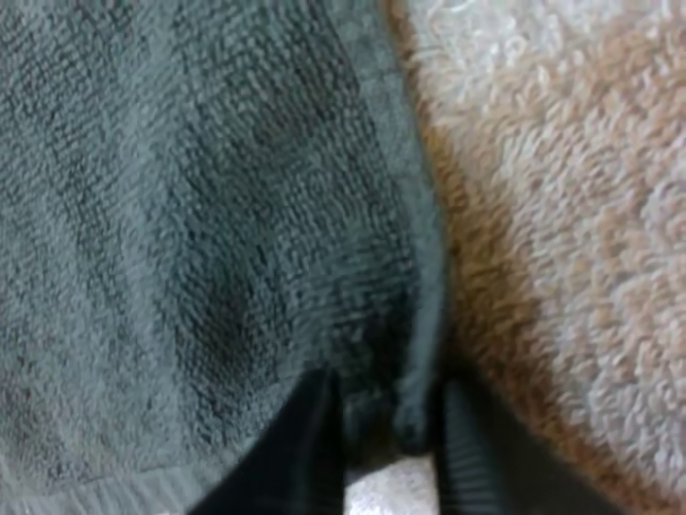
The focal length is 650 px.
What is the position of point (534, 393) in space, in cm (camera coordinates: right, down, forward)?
(3.0, 2.1, 10.7)

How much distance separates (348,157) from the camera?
0.373ft

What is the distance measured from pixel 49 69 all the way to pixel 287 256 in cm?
6.7

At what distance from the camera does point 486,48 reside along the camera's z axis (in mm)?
97

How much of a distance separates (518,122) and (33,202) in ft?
0.378

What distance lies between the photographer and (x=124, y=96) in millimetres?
134

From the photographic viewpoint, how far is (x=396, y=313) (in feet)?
0.372

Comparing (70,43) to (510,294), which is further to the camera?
(70,43)

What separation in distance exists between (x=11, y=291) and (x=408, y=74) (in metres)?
0.119

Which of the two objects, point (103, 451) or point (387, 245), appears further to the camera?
point (103, 451)

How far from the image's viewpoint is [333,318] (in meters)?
0.120

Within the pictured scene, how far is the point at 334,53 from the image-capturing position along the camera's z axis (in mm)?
109

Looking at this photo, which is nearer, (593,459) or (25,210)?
(593,459)

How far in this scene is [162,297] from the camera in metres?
0.139

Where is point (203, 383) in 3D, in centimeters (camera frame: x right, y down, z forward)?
(-3.2, 2.5, 14.0)

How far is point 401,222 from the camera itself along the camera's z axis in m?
0.111

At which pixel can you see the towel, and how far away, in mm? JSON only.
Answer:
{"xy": [194, 194], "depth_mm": 130}

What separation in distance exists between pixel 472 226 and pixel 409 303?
0.017 metres
